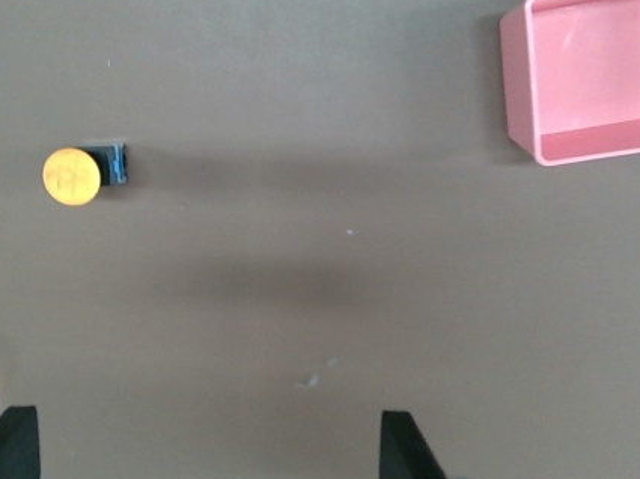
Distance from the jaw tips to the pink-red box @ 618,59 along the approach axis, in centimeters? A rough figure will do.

27 cm.

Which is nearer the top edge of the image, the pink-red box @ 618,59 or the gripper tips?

The pink-red box @ 618,59.

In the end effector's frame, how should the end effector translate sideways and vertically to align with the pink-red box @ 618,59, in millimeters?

Right by 280 mm, up by 141 mm.

